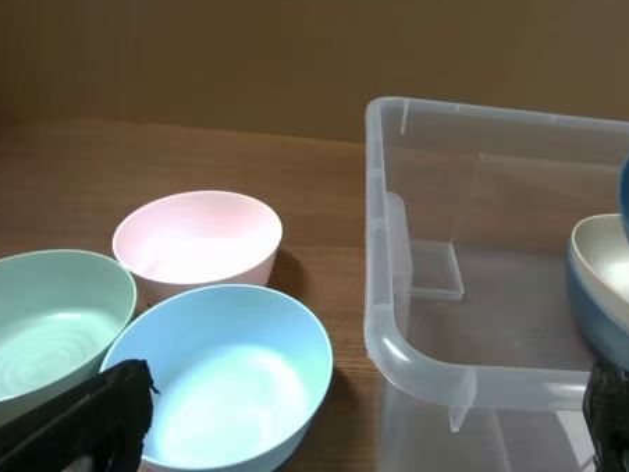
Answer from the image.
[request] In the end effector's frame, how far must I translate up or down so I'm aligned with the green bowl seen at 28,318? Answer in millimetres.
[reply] The TCP, moving up or down in gripper coordinates to center on the green bowl seen at 28,318, needs to go 116 millimetres down.
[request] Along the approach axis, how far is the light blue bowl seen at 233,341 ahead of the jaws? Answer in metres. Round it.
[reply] The light blue bowl seen at 233,341: 0.16 metres.
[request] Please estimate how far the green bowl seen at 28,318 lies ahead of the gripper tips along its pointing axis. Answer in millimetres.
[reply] The green bowl seen at 28,318: 168 millimetres.
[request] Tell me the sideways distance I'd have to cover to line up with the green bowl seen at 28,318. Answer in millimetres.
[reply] Maybe 228 millimetres to the left.
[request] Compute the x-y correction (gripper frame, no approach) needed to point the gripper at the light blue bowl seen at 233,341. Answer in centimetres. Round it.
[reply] The gripper should go 9 centimetres to the left and 13 centimetres down.
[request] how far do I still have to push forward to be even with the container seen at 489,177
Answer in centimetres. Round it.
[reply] Roughly 30 centimetres.
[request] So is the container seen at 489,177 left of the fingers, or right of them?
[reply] Easy: right.
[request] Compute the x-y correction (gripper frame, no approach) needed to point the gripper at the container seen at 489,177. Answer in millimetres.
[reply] To line the gripper up with the container seen at 489,177 in its own frame, it should move 102 millimetres to the right and 65 millimetres down.
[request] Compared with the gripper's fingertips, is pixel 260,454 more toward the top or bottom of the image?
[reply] Pixel 260,454 is nearer the bottom of the image than the gripper's fingertips.
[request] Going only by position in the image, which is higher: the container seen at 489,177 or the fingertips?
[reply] In the image, the container seen at 489,177 appears higher than the fingertips.
